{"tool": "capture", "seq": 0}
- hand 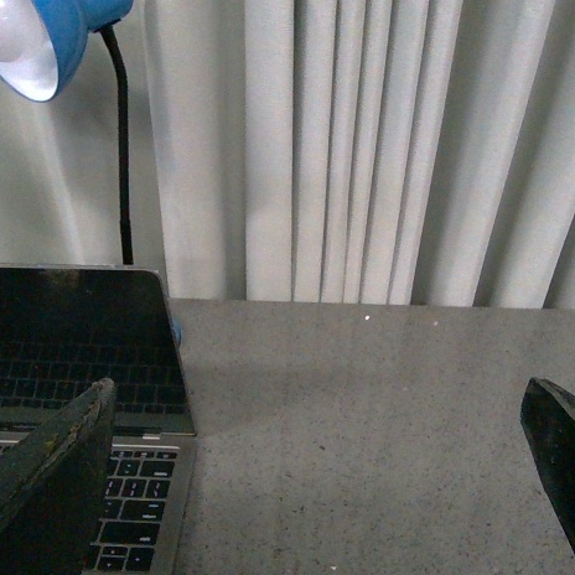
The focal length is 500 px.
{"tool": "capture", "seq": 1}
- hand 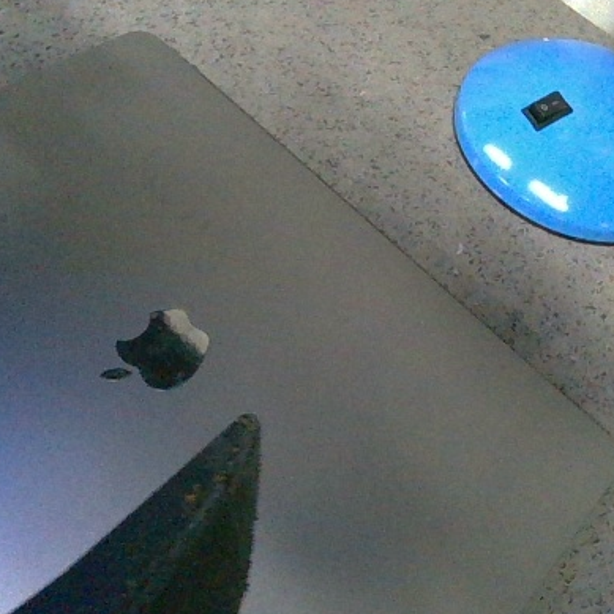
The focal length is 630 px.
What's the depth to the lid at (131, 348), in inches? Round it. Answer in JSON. {"estimate_in": 9}
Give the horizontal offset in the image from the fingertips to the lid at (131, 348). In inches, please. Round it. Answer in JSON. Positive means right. {"right_in": -4}
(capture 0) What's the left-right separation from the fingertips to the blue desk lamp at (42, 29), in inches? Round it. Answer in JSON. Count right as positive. {"right_in": -7}
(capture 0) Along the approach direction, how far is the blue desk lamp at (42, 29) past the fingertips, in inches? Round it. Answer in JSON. {"estimate_in": 13}
